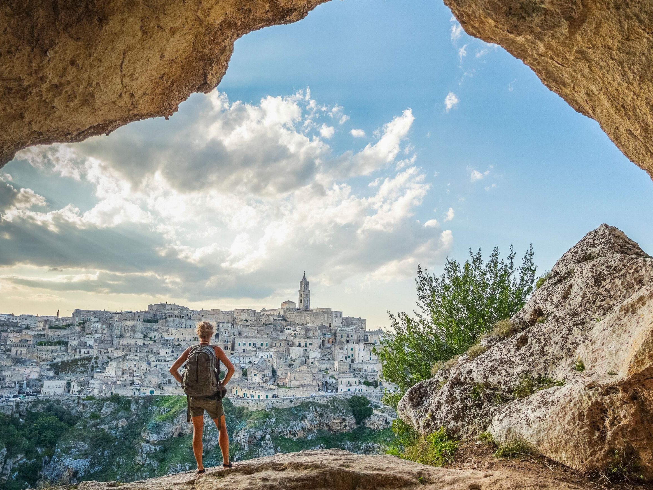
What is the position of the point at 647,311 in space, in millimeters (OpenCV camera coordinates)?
(3007, 623, 3963)

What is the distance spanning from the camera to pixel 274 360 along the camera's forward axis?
73.0 meters

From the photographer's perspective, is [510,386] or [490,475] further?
[510,386]

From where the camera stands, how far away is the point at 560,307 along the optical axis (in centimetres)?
598

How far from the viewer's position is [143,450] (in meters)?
43.9

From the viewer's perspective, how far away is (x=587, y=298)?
5677mm

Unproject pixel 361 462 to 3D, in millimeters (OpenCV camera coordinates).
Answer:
(388, 2412, 4612)

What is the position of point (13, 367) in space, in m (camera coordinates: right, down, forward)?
(-44.72, 17.48, 58.12)

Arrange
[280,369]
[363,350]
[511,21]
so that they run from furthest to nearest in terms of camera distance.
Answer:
1. [363,350]
2. [280,369]
3. [511,21]

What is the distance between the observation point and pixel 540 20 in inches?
122

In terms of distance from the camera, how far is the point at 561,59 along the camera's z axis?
11.3 ft

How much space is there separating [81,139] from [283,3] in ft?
8.36

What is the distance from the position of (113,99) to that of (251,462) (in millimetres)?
4064

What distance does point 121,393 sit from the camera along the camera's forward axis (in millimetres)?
54780

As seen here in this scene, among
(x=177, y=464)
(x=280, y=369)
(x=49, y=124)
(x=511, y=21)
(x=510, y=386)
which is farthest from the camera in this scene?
(x=280, y=369)

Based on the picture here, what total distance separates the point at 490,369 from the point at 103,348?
82.3 meters

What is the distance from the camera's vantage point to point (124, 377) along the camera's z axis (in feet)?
195

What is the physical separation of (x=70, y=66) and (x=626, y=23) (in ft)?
13.7

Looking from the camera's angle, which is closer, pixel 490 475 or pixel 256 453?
pixel 490 475

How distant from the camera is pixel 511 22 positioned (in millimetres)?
3180

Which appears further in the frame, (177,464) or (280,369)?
(280,369)

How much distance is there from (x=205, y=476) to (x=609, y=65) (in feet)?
16.7

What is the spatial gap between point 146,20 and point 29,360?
7878cm
